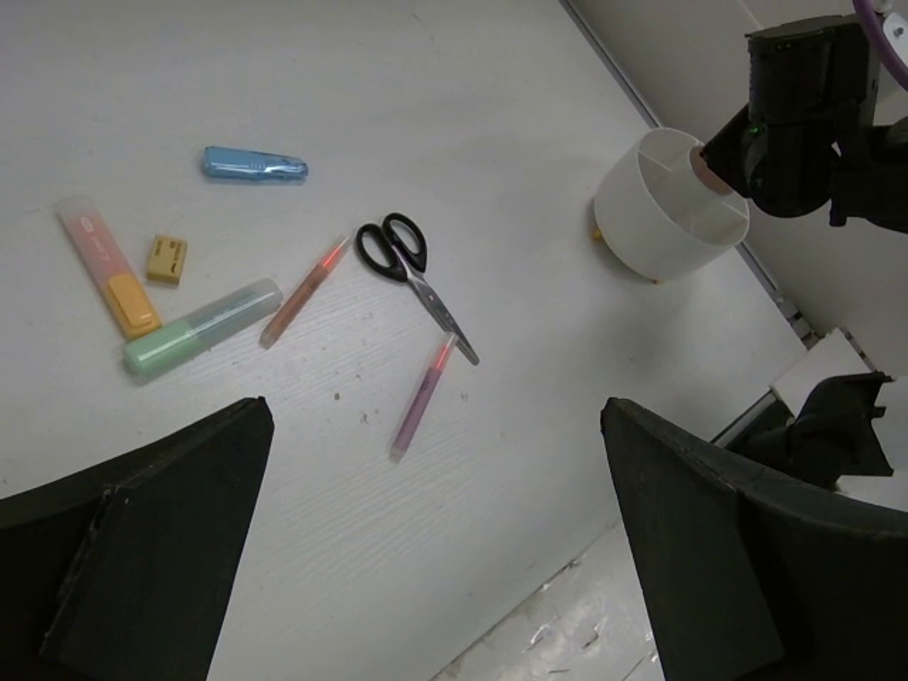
- Which lies at a shorter distance from the camera: the white divided cup or the pink marker at x=412, y=422?
- the pink marker
- will need to grip the white divided cup, how wide is it
- 4.2 inches
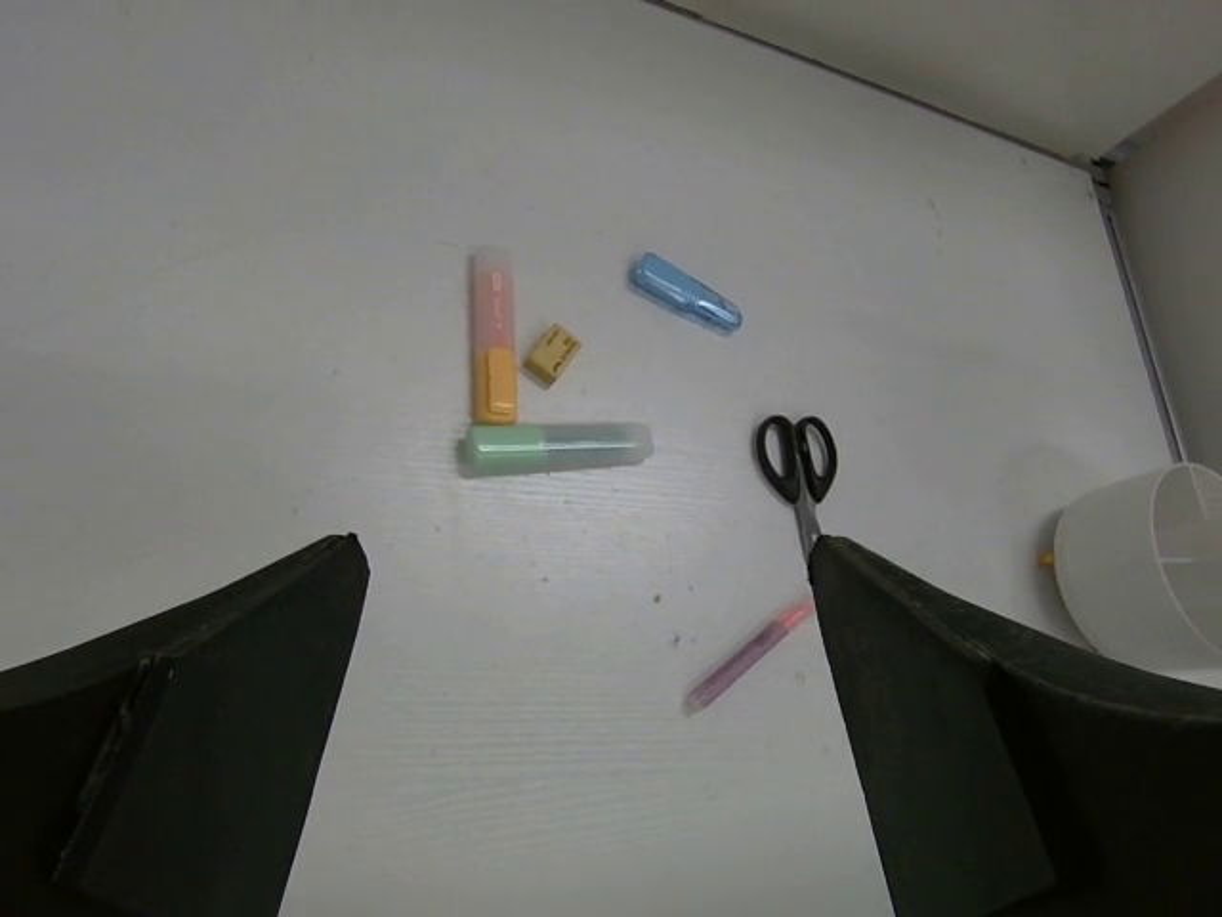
- Which lies at a shorter distance from the camera: the mint-green marker at x=527, y=447 or the white divided cup?
- the mint-green marker
